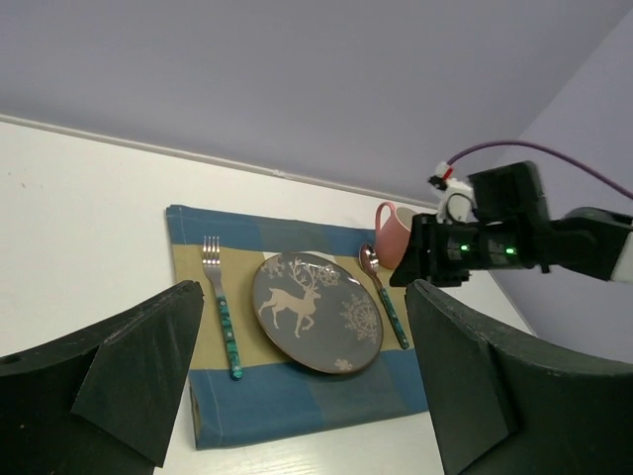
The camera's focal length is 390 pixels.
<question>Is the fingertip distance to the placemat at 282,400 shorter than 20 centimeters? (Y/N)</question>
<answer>N.</answer>
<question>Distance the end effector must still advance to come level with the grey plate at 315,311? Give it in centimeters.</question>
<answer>20.3 centimeters.</answer>
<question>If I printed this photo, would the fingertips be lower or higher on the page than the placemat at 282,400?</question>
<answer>Higher.</answer>
